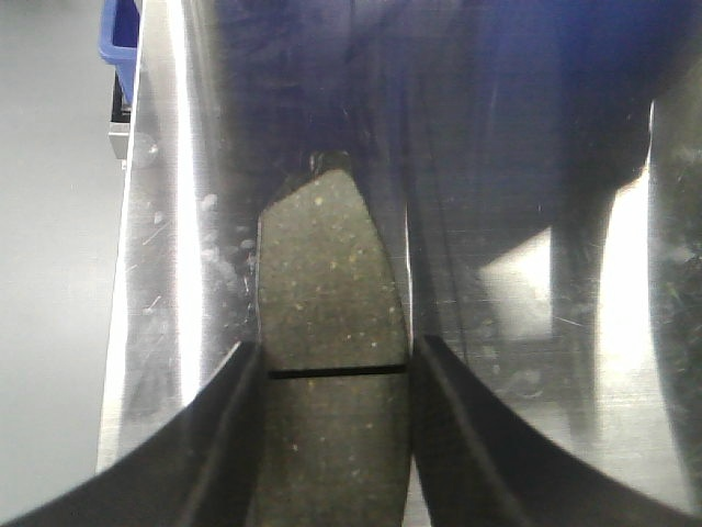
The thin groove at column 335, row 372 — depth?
Around 11.7 centimeters.
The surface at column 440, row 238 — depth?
Around 27.9 centimeters.
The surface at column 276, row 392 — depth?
Around 11.4 centimeters.
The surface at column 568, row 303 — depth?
Around 26.5 centimeters.
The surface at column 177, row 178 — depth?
Around 28.6 centimeters.
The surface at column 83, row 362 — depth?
Around 100.2 centimeters.
